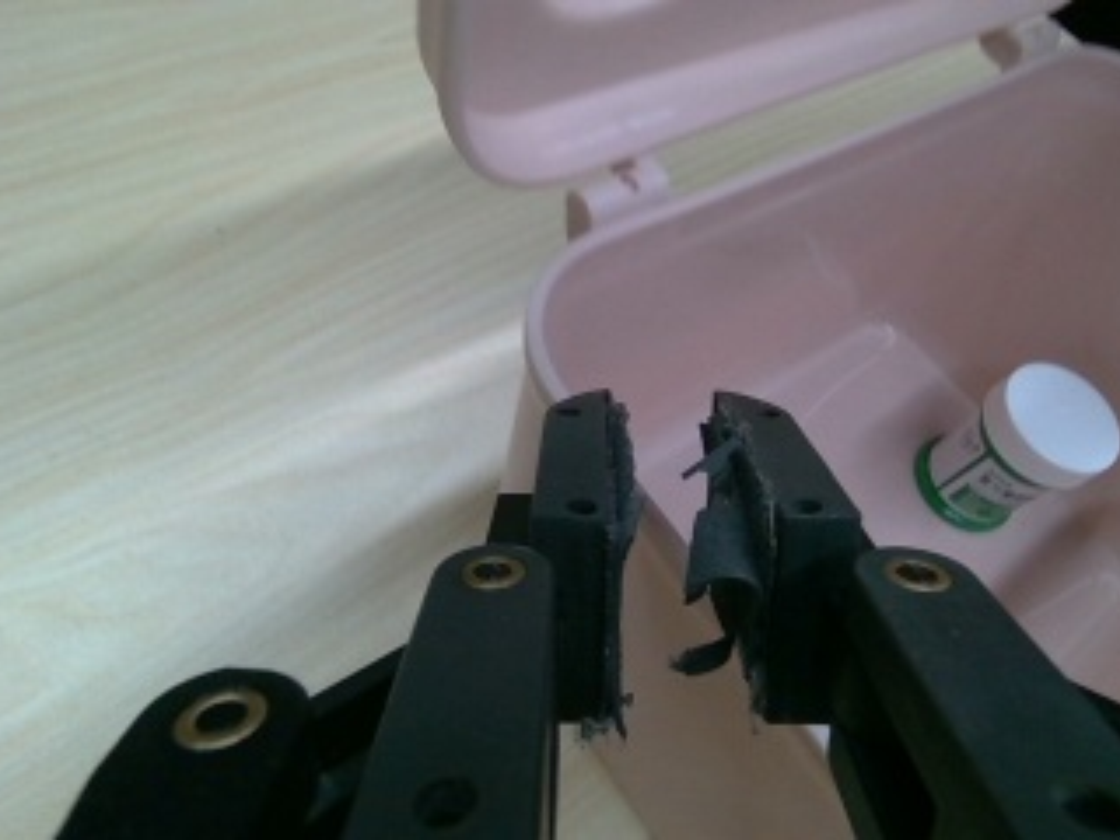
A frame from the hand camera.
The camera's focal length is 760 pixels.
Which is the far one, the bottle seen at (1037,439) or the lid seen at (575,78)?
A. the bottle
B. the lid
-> A. the bottle
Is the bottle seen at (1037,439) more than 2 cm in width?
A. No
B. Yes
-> B. Yes
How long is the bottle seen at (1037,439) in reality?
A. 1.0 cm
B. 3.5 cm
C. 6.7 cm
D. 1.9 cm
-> C. 6.7 cm
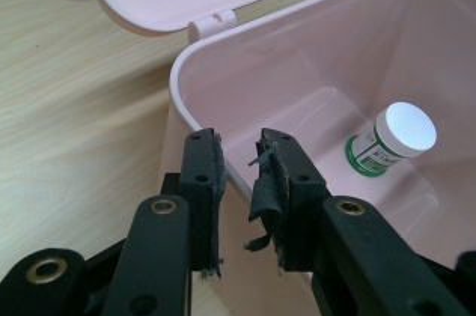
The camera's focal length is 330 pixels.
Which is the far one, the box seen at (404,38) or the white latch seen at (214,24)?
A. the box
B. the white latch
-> A. the box
